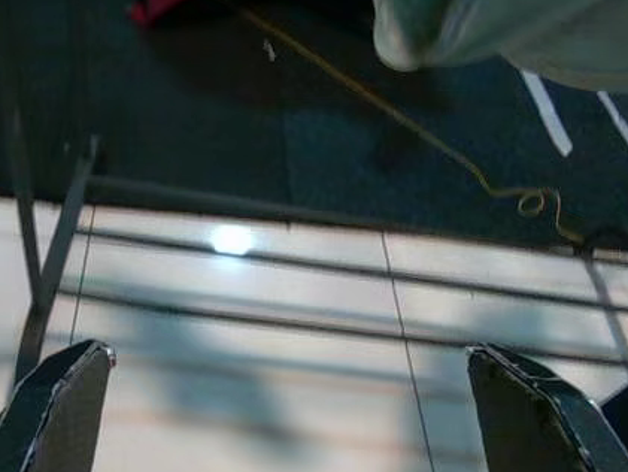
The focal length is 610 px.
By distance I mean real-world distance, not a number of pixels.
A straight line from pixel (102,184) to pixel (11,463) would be 33.7 inches long.
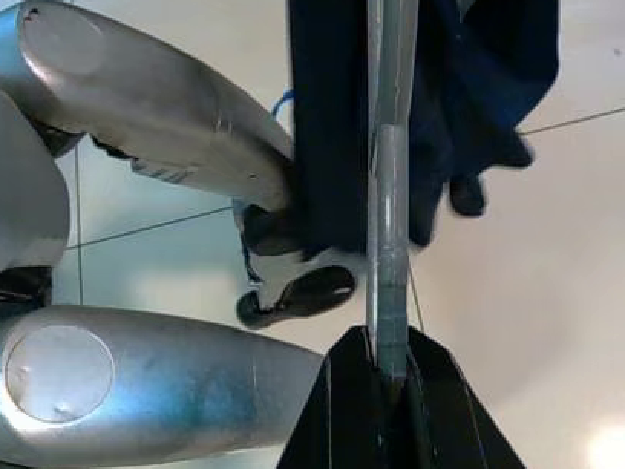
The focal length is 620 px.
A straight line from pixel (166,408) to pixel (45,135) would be 8.0 inches long.
